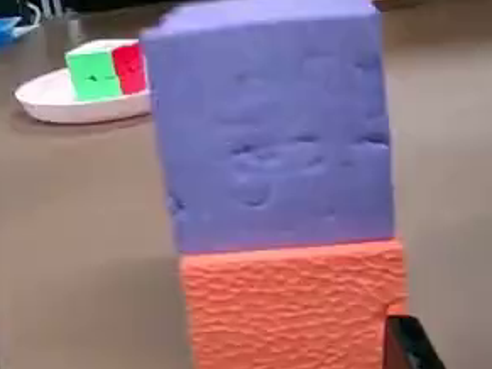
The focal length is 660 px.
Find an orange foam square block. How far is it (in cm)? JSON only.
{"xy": [284, 320], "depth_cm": 17.8}
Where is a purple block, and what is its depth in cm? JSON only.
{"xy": [269, 110], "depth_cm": 16.5}
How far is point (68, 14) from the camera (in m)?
1.430
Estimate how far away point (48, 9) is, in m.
1.411
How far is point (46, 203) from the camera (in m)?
0.390
